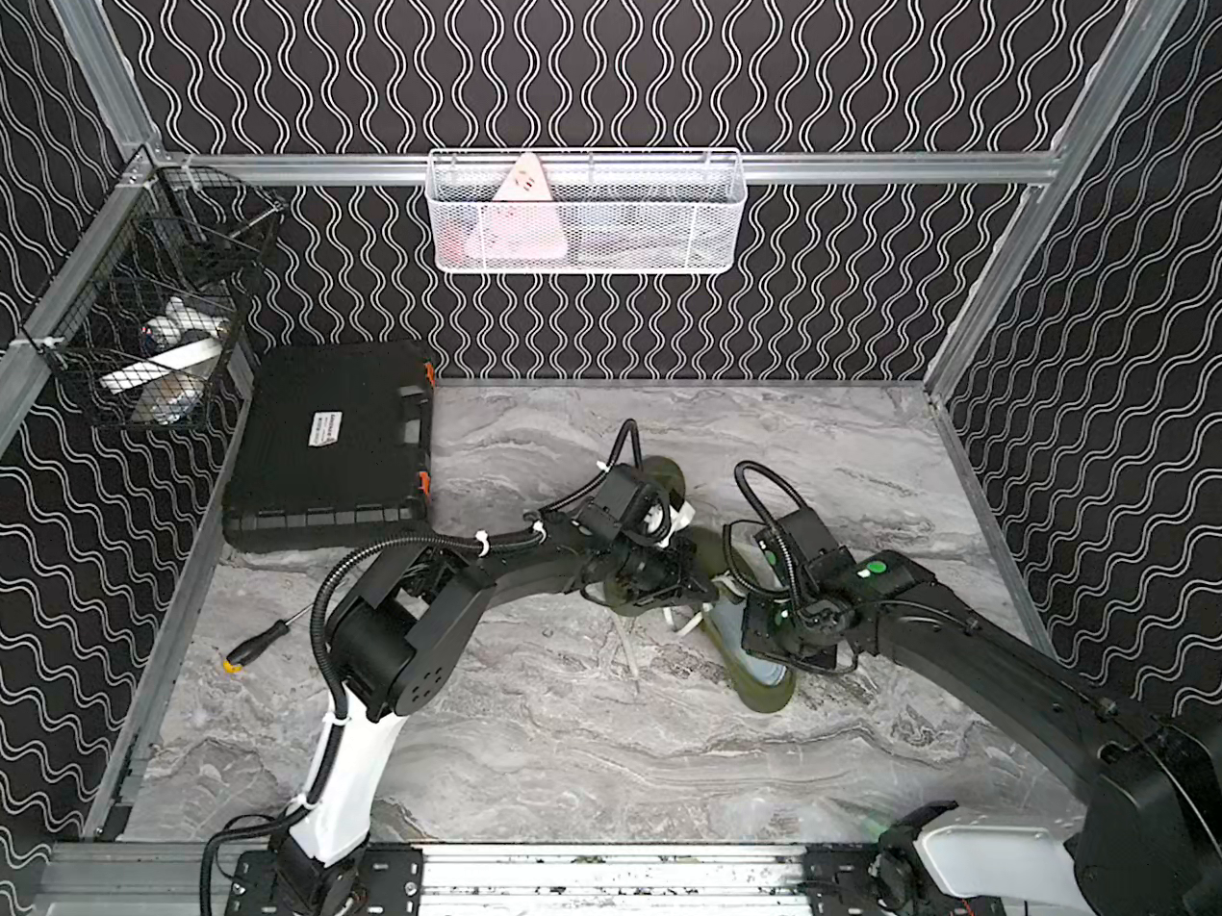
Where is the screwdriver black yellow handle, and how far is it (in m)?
(234, 664), 0.903 m
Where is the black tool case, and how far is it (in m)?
(337, 445), 1.059 m
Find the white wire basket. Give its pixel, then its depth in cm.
(475, 231), 89.7 cm
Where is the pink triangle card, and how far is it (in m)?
(516, 225), 0.884 m
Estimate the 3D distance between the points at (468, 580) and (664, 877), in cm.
45.8
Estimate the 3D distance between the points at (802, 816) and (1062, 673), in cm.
41.4
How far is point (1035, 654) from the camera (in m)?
0.513
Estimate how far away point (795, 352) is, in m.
1.229
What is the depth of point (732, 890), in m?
0.772
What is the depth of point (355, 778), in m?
0.599
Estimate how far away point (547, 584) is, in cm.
68.7
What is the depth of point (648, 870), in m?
0.774
